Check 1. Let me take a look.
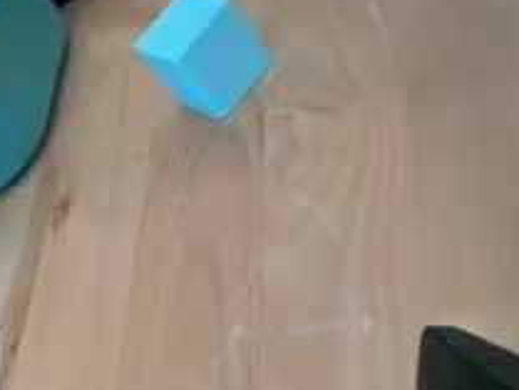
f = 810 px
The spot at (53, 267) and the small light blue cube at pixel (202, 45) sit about 93 millimetres from each other.
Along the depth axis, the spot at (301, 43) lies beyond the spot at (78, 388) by 47 millimetres.
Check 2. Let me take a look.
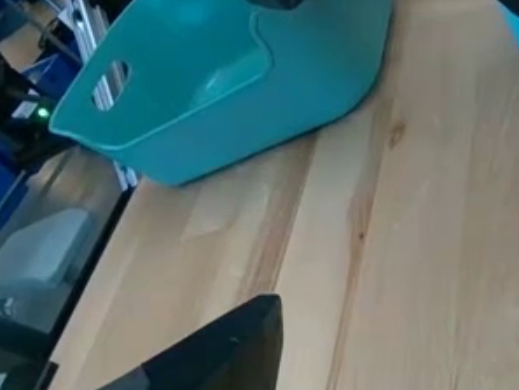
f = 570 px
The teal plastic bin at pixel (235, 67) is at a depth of 445 millimetres.
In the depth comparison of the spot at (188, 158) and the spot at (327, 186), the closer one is the spot at (327, 186).
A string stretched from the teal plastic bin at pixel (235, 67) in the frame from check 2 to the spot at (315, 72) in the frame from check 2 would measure 173 millimetres.
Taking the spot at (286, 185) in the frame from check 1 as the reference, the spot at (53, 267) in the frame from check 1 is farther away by 37 millimetres.
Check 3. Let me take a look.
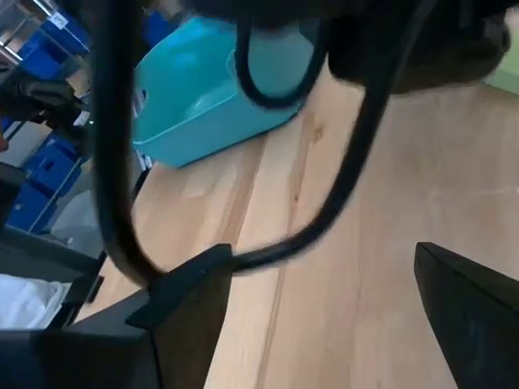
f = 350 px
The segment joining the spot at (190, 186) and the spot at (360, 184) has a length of 186 millimetres.
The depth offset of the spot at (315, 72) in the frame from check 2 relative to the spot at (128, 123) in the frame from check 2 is -140 millimetres.
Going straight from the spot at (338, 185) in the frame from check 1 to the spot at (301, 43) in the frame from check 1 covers 71 millimetres.
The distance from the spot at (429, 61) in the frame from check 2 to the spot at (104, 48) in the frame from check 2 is 240 millimetres.
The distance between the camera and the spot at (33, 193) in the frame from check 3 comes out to 2828 millimetres.
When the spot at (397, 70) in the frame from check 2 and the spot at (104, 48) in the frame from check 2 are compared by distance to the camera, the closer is the spot at (397, 70) in the frame from check 2.
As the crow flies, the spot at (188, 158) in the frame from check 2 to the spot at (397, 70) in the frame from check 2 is 134 millimetres.
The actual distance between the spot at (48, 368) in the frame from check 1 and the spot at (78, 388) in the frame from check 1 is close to 19 millimetres.
